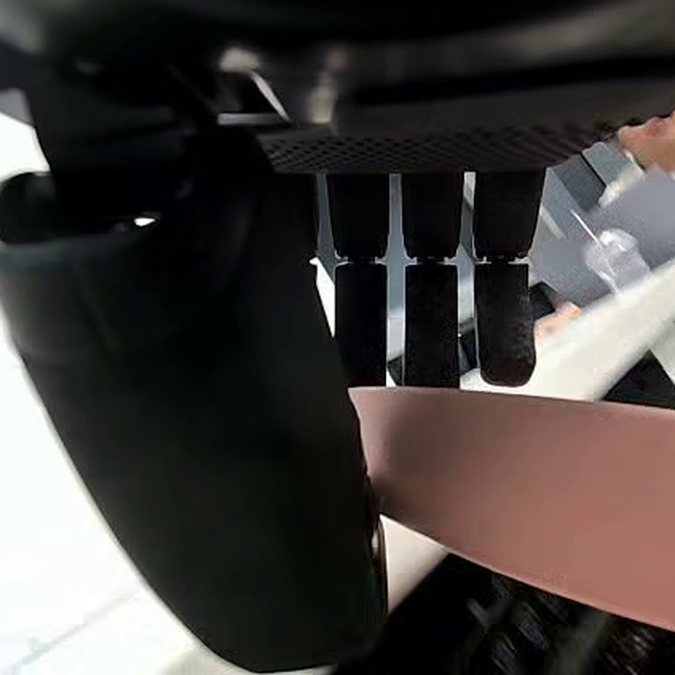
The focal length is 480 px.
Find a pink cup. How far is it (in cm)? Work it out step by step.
Position in the image: (645, 482)
Opposite edges: (614, 611), (642, 407)
Apparent size = sqrt((642 - 614)**2 + (611 - 407)**2) = 206 px
Physical size ~ 2.8 cm
Distance from the camera = focal length * physical size / apparent size = 480 * 2.8 / 206 = 6.5 cm
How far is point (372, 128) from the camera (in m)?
0.063
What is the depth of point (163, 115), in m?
0.049
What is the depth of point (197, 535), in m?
0.061
